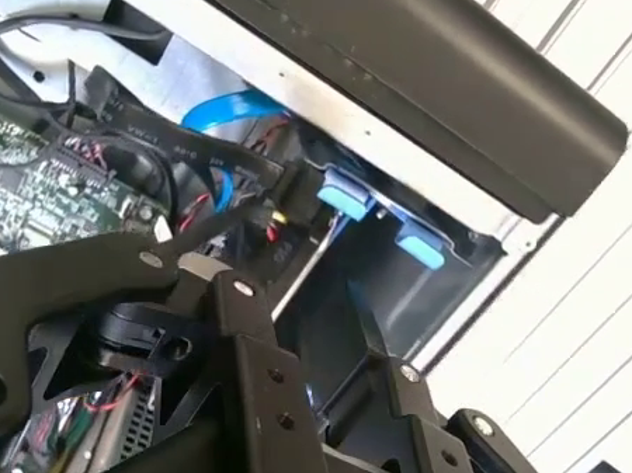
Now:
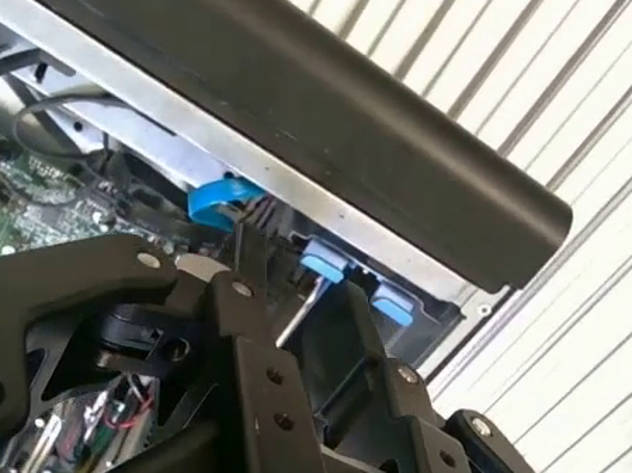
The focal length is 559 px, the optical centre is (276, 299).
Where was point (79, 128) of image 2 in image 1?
[40, 78]
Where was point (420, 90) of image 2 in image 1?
hidden
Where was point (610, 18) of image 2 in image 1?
out of view
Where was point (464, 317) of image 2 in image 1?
[504, 254]
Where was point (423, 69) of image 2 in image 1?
hidden
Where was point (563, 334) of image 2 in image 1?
[564, 297]
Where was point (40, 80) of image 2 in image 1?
out of view
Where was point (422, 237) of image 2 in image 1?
[461, 158]
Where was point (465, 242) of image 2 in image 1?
[510, 162]
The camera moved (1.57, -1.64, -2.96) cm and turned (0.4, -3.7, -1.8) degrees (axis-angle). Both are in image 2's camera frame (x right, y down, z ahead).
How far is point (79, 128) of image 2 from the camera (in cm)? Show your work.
Match in image 1: (40, 78)
Lens distortion: small
Without the rotation = (40, 78) rotated by (-0.4, 3.7, 1.8) degrees = (89, 81)
Disparity in y = 81 - 128 = -47 px
Pixels from centre = 81 - 299 = -218 px
Depth = (focal length * move down - pixels from centre * move ahead) / disparity = (559 * (-1.64) - (-218) * (-2.96)) / (-47) = (-916.76 - 645.28) / (-47) = -1562.04 / (-47) = 33.2 cm
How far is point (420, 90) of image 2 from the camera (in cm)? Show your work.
Match in image 1: hidden, so can't triangulate
Estimated depth ~ 31.8 cm
